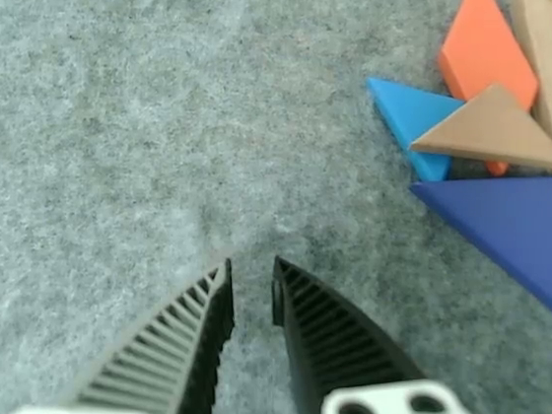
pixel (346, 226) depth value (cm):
15
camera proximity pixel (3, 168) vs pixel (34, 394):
pixel (34, 394)
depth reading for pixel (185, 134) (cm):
16
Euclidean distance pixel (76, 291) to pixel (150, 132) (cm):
6
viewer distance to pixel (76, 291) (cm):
15
